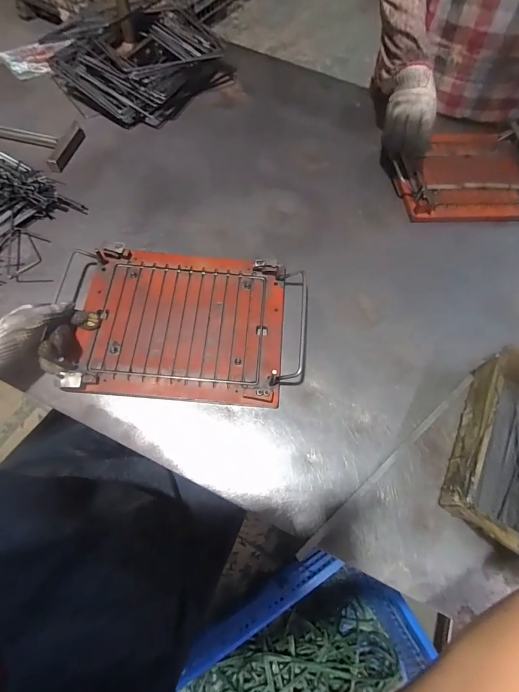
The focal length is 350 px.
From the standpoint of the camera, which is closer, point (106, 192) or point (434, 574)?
point (434, 574)

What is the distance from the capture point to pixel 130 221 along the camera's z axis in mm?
629

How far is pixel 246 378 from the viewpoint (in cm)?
50.9

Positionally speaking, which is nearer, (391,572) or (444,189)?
(391,572)

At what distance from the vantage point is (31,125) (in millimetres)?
706

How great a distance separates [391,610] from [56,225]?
1088 mm

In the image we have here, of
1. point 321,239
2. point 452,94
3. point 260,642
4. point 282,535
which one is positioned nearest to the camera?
point 321,239

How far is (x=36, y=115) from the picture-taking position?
0.726 meters

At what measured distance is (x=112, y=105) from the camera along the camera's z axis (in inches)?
28.74

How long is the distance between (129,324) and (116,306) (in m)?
0.037

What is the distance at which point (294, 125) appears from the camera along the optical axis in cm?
76.8

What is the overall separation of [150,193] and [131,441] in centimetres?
44.5

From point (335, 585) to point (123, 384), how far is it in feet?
2.769

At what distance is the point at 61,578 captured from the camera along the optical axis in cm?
24.5

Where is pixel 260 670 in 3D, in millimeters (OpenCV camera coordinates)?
(3, 797, 861)

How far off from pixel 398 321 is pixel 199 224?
1.253 ft

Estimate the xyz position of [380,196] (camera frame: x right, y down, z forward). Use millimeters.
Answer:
(236, -292, 695)

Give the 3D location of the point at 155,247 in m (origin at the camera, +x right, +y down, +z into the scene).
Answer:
(-0.181, -0.171, 0.614)

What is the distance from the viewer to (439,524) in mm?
453

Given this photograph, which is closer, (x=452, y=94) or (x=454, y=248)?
(x=454, y=248)

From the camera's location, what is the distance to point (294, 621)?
36.00 inches

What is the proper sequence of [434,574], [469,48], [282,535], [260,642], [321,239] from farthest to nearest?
1. [282,535]
2. [260,642]
3. [469,48]
4. [321,239]
5. [434,574]

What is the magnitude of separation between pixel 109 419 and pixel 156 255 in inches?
10.71
